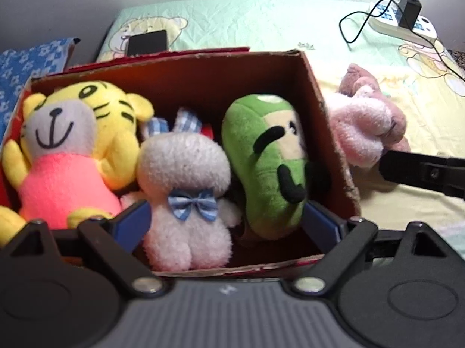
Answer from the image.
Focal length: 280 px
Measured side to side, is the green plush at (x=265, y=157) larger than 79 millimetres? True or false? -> false
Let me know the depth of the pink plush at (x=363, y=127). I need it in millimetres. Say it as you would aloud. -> two hundred fifty-one millimetres
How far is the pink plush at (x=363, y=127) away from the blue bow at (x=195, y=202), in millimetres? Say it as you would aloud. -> one hundred seventy-three millimetres
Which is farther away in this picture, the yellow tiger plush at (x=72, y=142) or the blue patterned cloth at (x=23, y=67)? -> the blue patterned cloth
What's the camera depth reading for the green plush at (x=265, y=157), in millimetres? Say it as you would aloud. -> two hundred sixteen millimetres
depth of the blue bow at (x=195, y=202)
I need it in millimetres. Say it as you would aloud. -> two hundred seven millimetres
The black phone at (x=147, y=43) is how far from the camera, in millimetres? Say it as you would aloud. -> four hundred fifty-five millimetres
